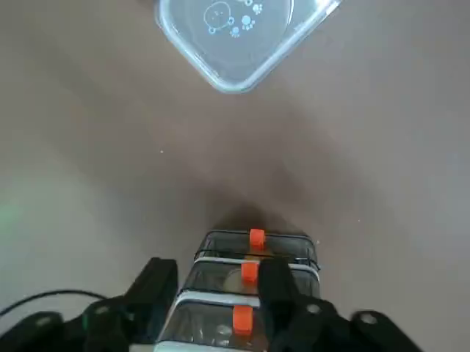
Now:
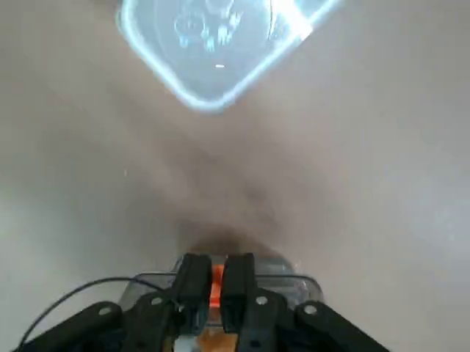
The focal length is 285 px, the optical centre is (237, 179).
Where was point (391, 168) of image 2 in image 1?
[412, 145]
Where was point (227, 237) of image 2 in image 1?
[251, 212]
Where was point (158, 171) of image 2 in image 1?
[190, 150]
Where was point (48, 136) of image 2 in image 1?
[96, 119]
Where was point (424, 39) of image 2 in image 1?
[446, 13]
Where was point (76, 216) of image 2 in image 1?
[119, 191]
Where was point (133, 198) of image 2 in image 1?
[167, 174]
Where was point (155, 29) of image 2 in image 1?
[187, 19]
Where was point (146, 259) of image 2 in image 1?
[178, 233]
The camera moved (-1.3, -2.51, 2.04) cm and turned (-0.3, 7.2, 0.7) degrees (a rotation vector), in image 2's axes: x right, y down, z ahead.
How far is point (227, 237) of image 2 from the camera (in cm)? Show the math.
In image 1: (251, 212)
Lens distortion: small
Corrected for the turn = (251, 212) rotated by (0.3, -7.2, -0.7) degrees = (216, 211)
Parallax in y = 211 − 237 = -26 px
Pixels from centre = 211 − 179 = 32 px
Depth = (focal length × move down − pixels from centre × move ahead) ÷ parallax = (285 × (-2.51) − 32 × 2.04) ÷ (-26) = (-715.35 − 65.28) ÷ (-26) = -780.63 ÷ (-26) = 30.0 cm
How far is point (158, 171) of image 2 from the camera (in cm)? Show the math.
In image 1: (190, 150)
Lens distortion: small
Corrected for the turn = (190, 150) rotated by (0.3, -7.2, -0.7) degrees = (152, 148)
Parallax in y = 148 − 171 = -23 px
Pixels from centre = 148 − 179 = -31 px
Depth = (focal length × move down − pixels from centre × move ahead) ÷ parallax = (285 × (-2.51) − (-31) × 2.04) ÷ (-23) = (-715.35 − (-63.24)) ÷ (-23) = -652.11 ÷ (-23) = 28.4 cm
